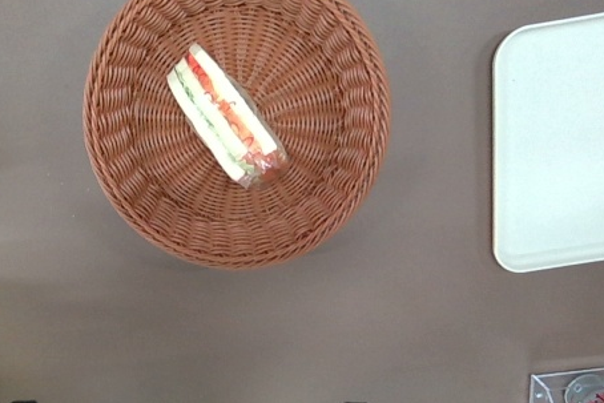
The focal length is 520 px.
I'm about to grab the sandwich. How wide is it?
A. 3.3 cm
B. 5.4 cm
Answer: B
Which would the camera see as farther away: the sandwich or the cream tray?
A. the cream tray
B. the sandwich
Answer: A
